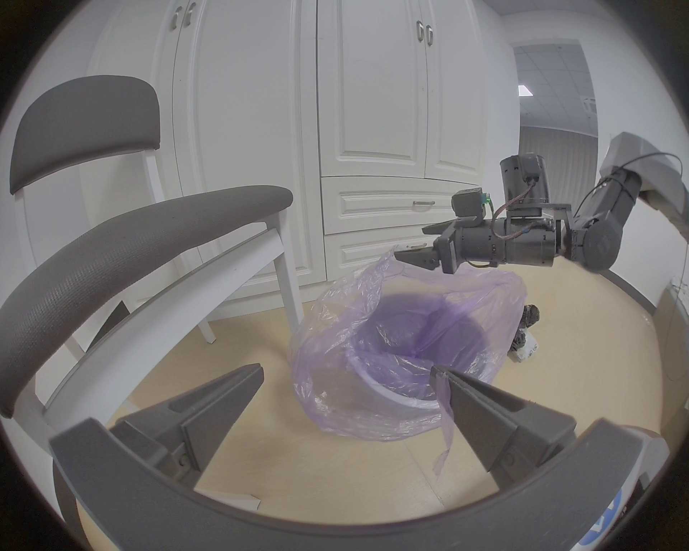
[request] Compute the depth of the point at <173, 264> in camera coordinates. Tell me briefly.
[reply] Estimated at 373mm.
[request] Depth to the point at <219, 152>, please. Tell me briefly.
[reply] Its depth is about 378mm.
[request] I'd like the distance from the camera to the point at <232, 271>. Tell me briefly.
[reply] Approximately 175mm.
[request] What depth does the camera see the point at <395, 181> at? Tell me briefly.
[reply] About 588mm from the camera.
[request] Distance between the point at <173, 264> and the point at <376, 160> please
Tell me briefly.
[reply] Approximately 664mm.
[request] the depth at the point at <376, 160>? Tell me briefly.
[reply] 536mm from the camera.
[request] I want the one farther from the camera, the point at <274, 120> or the point at <228, 315>. Tell me briefly.
[reply] The point at <228, 315> is farther.
